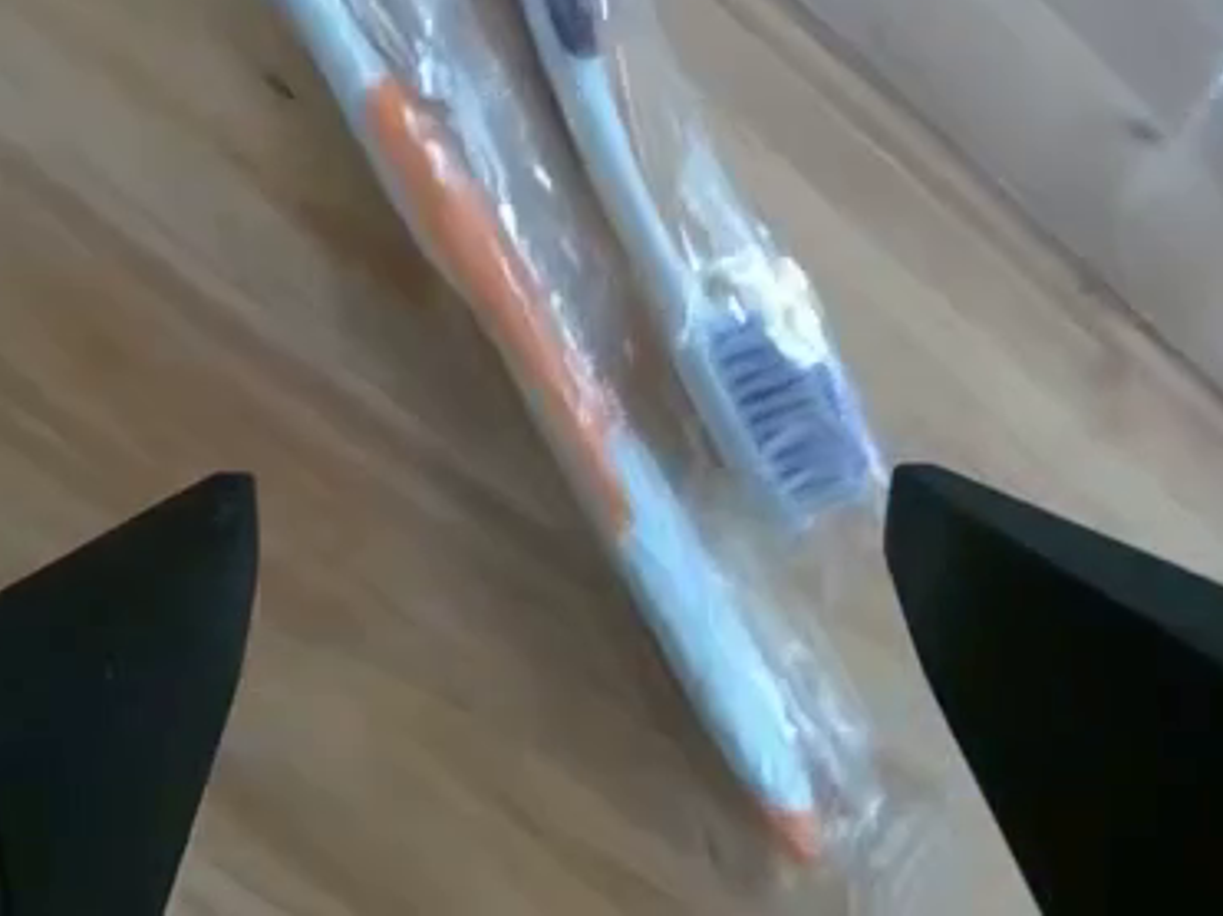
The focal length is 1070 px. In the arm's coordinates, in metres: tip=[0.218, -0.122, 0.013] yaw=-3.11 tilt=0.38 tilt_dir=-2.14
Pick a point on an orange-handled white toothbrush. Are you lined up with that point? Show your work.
Orange-handled white toothbrush: pixel (542, 341)
Spot straight below the gripper: (526, 455)
Gap right in the image ≈ 0.000 m
Gap up in the image ≈ 0.015 m
Image right, in the arm's axes = (cos(yaw), sin(yaw)) = (cos(-3.11), sin(-3.11)) = (-1.000, -0.032)
Image up, in the arm's axes = (-sin(yaw), cos(yaw)) = (0.032, -1.000)
Move = gap right × image right + gap up × image up = 0.000 × (-1.000, -0.032) + 0.015 × (0.032, -1.000) = (0.000, -0.015) m
Goal = tip + move = (0.218, -0.122) + (0.000, -0.015) = (0.218, -0.137) m
Distance to move = √(0.000² + (-0.015)²) = 0.015 m
Lined up (within 0.02 m)? 0.015 < 0.02, so yes
